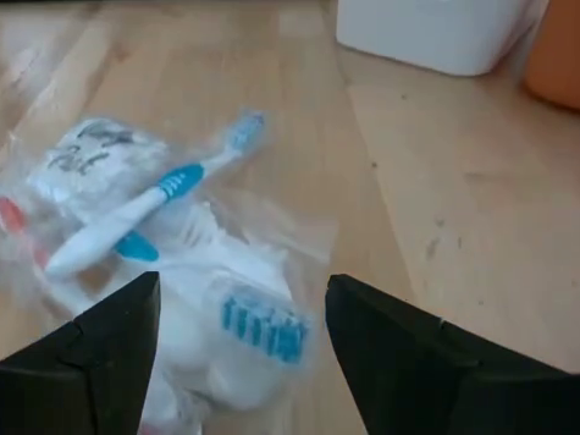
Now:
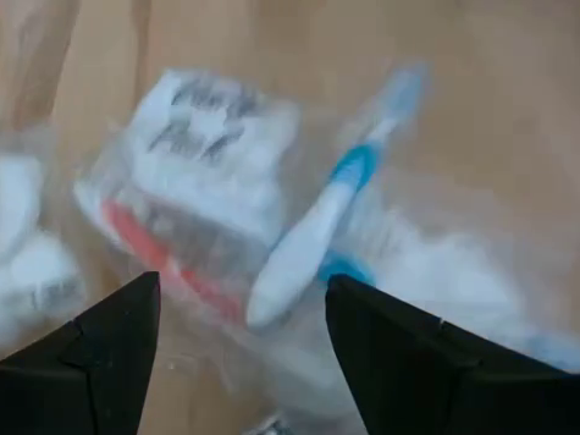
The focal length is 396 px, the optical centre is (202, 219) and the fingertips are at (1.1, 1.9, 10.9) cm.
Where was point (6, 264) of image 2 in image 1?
out of view
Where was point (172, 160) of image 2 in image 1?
[56, 171]
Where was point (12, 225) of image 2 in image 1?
out of view
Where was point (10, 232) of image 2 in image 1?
out of view
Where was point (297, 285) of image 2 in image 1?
[92, 252]
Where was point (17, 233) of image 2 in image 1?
out of view
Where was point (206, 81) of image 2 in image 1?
[107, 122]
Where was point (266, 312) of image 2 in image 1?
[62, 268]
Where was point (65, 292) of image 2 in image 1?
out of view
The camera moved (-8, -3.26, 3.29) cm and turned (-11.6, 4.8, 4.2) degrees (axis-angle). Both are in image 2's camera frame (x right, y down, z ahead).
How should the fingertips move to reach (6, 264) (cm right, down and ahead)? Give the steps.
In image 1: out of view, so can't triangulate
Depth by eye ≈ 12.6 cm
Right of the camera = (x - centre x) · depth / focal length = (6 - 202) · 12.6 / 396 = -6.2 cm
Down from the camera = (y - centre y) · depth / focal length = (264 - 219) · 12.6 / 396 = 1.4 cm
From the fingertips = (right, down, depth) - fingertips = (-6.2, 1.4, 12.6) - (1.1, 1.9, 10.9) = (-7.3, -0.5, 1.7) cm
Between the fingers? no
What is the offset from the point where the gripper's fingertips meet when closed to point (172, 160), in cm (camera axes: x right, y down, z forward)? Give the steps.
In image 1: (56, 171)
Lens distortion: small
Without the rotation = (56, 171) rotated by (11.6, -4.8, -4.2) degrees = (3, 96)
Parallax in x = 3 - 172 = -169 px
Pixels from centre = 3 - 202 = -199 px
Depth = (focal length · move right - pixels from centre · move ahead) / parallax = (396 · (-8) - (-199) · 3.29) / (-169) = (-3168 - (-654.71)) / (-169) = -2513.29 / (-169) = 14.9 cm
Right of the camera = (x - centre x) · depth / focal length = (172 - 202) · 14.9 / 396 = -1.1 cm
Down from the camera = (y - centre y) · depth / focal length = (160 - 219) · 14.9 / 396 = -2.2 cm
From the fingertips = (right, down, depth) - fingertips = (-1.1, -2.2, 14.9) - (1.1, 1.9, 10.9) = (-2.2, -4.1, 4.0) cm
Between the fingers? no
